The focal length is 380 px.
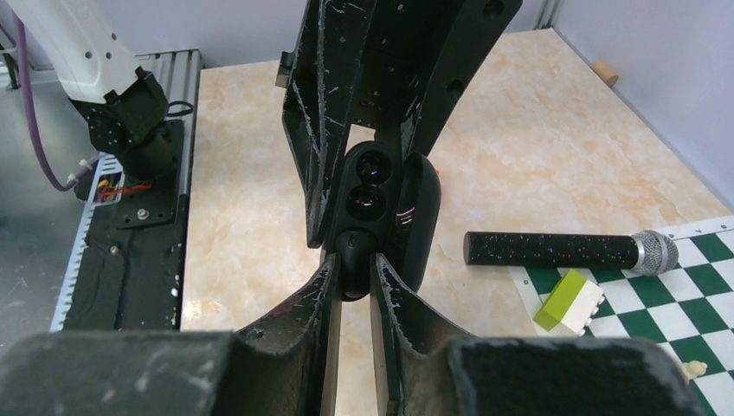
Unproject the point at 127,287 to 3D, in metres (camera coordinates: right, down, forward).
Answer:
(-0.273, 0.087, 0.422)

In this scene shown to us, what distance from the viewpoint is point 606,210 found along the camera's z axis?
493 mm

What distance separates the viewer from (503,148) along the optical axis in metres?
0.560

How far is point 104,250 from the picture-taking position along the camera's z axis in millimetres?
446

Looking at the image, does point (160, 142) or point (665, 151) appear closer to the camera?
point (160, 142)

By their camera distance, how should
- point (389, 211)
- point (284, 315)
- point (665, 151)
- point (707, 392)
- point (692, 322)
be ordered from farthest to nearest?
point (665, 151) → point (692, 322) → point (707, 392) → point (389, 211) → point (284, 315)

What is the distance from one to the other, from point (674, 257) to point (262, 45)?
738 millimetres

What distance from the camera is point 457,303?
1.365ft

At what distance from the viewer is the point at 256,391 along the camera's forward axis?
0.133 ft

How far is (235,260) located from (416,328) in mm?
409

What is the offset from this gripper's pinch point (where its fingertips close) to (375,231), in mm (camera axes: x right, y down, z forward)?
(7, -12, 0)

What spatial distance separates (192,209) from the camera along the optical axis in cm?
49.3

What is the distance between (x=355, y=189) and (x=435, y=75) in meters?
0.056

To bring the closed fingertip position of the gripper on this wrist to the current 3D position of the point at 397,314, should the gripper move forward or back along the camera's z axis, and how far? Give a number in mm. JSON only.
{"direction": "back", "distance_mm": 63}

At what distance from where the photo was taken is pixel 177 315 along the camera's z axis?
16.12 inches

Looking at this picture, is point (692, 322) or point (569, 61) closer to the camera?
point (692, 322)

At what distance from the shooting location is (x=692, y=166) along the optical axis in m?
0.553

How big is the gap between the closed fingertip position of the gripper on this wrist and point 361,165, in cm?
3.9

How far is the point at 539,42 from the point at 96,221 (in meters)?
0.813

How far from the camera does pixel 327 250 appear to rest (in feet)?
0.495

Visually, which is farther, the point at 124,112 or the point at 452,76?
the point at 124,112

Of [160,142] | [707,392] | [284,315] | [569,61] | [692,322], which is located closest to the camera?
[284,315]

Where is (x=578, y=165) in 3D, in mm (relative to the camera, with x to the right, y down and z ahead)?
(307, -66, 541)

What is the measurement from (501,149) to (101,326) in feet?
1.816

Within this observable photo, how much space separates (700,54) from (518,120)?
0.256m

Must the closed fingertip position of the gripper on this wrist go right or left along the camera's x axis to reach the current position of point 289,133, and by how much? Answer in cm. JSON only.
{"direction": "left", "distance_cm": 3.5}

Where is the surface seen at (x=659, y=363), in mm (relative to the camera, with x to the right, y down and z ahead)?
(26, 14, 33)
